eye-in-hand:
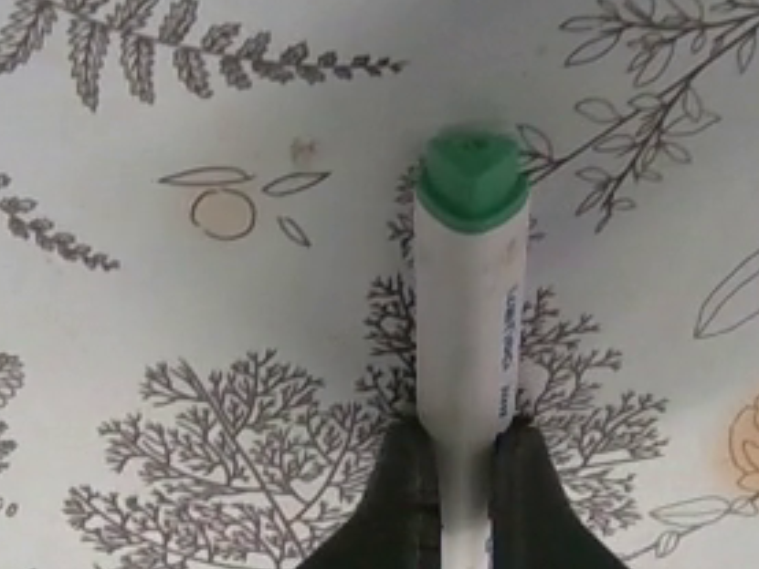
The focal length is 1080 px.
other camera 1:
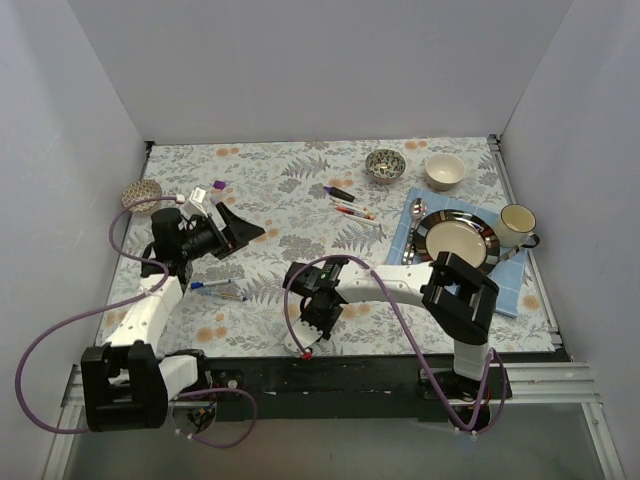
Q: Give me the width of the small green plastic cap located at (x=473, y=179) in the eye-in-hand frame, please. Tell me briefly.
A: Best guess: 0.013 m.
